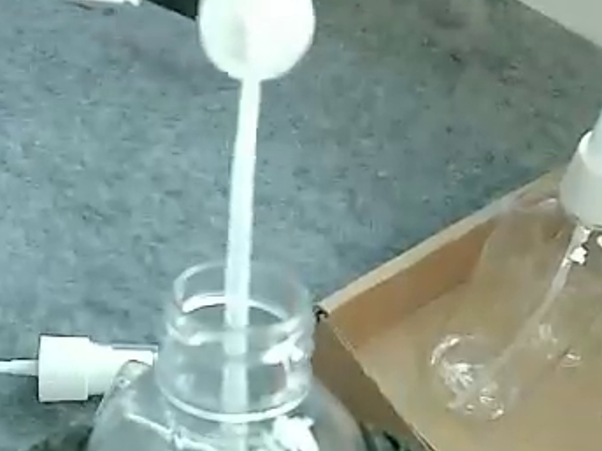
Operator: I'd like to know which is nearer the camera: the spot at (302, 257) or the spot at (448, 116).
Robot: the spot at (302, 257)
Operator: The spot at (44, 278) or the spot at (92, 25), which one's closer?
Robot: the spot at (44, 278)
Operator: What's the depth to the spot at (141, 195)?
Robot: roughly 34.1 cm
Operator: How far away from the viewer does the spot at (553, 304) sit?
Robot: roughly 24.5 cm
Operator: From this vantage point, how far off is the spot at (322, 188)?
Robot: roughly 36.1 cm
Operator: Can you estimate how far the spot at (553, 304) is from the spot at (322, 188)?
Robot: roughly 14.0 cm
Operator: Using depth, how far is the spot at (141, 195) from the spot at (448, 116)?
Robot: roughly 16.2 cm
